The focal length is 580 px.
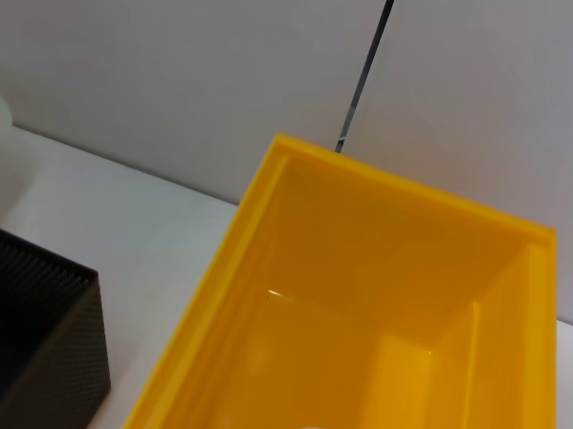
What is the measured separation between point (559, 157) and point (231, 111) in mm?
187

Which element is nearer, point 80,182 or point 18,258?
point 18,258

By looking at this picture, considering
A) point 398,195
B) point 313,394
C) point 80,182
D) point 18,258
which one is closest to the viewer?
point 18,258

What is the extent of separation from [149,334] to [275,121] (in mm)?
145

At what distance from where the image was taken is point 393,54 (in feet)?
0.961

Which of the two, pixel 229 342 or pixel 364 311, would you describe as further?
pixel 364 311

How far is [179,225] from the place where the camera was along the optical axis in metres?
0.388

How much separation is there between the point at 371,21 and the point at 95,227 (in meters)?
0.214

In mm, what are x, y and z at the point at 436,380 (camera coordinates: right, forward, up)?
(86, 336, -96)

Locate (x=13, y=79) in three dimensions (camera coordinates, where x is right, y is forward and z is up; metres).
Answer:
(-0.181, 0.389, 0.090)

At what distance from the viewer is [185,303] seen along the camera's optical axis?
35.1 cm

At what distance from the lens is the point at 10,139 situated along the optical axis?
410mm

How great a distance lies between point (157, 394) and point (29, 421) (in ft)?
0.198

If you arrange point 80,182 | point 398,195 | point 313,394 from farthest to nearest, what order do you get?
point 80,182 → point 313,394 → point 398,195

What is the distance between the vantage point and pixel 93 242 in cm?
36.7

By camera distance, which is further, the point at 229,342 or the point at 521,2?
the point at 229,342

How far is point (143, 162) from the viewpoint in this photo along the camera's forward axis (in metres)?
0.412

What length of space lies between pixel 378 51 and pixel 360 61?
1.2 centimetres

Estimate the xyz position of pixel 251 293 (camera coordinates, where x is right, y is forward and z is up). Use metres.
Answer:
(-0.020, 0.324, -0.044)

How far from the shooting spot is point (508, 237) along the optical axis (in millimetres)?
282

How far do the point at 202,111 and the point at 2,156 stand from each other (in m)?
0.149

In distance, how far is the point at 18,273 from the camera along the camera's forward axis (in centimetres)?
25.0

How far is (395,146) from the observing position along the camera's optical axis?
33.8cm
